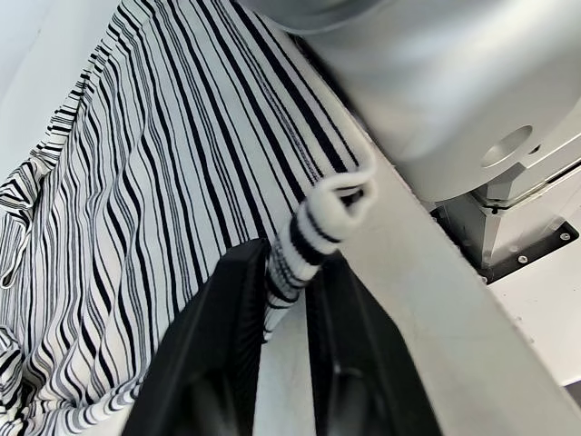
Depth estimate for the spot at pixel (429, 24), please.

0.097 m

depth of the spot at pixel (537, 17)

0.099 m

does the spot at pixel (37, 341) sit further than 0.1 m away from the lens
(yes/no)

Yes

